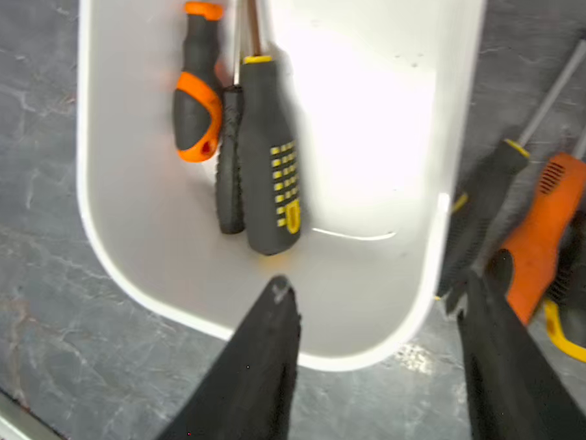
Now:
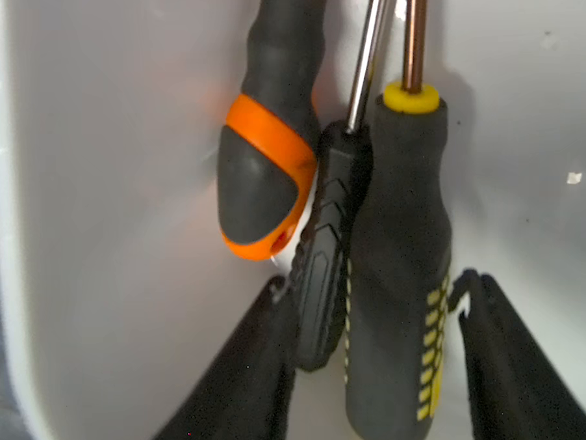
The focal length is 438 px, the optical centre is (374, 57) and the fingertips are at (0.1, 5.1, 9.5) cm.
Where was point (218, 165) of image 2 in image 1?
[173, 112]
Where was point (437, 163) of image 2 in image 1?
[273, 84]
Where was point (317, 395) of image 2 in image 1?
[236, 249]
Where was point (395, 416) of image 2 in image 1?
[267, 226]
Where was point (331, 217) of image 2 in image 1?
[230, 130]
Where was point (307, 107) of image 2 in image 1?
[213, 74]
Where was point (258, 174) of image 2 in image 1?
[191, 108]
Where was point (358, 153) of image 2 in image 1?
[238, 92]
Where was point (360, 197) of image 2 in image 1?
[241, 115]
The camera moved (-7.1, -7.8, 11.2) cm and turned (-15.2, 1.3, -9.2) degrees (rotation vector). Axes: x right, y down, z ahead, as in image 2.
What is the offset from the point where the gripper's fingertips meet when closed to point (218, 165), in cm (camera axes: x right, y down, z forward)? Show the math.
Match in image 1: (173, 112)
Lens distortion: small
Corrected for the turn = (173, 112) rotated by (15.2, -1.3, 9.2) degrees = (161, -39)
Parallax in y = -39 − 165 = -204 px
Pixels from centre = -39 − 57 = -96 px
Depth = (focal length × move down − pixels from centre × move ahead) / parallax = (438 × (-7.8) − (-96) × 11.2) / (-204) = (-3416.4 − (-1075.2)) / (-204) = -2341.2 / (-204) = 11.5 cm
Right of the camera = (x − centre x) × depth / focal length = (218 − 374) × 11.5 / 438 = -4.1 cm
Down from the camera = (y − centre y) × depth / focal length = (165 − 57) × 11.5 / 438 = 2.8 cm
Offset = (right, down, depth) − fingertips = (-4.1, 2.8, 11.5) − (0.1, 5.1, 9.5) = (-4.2, -2.3, 2.0) cm
Between the fingers? no
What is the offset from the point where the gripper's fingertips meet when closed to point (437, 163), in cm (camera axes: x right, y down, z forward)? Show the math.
Match in image 1: (273, 84)
Lens distortion: small
Corrected for the turn = (273, 84) rotated by (15.2, -1.3, 9.2) degrees = (266, -51)
Parallax in y = -51 − 163 = -214 px
Pixels from centre = -51 − 57 = -108 px
Depth = (focal length × move down − pixels from centre × move ahead) / parallax = (438 × (-7.8) − (-108) × 11.2) / (-214) = (-3416.4 − (-1209.6)) / (-214) = -2206.8 / (-214) = 10.3 cm
Right of the camera ≈ 1.5 cm
Down from the camera ≈ 2.3 cm
Offset = (right, down, depth) − fingertips = (1.5, 2.3, 10.3) − (0.1, 5.1, 9.5) = (1.4, -2.8, 0.8) cm
Between the fingers? no
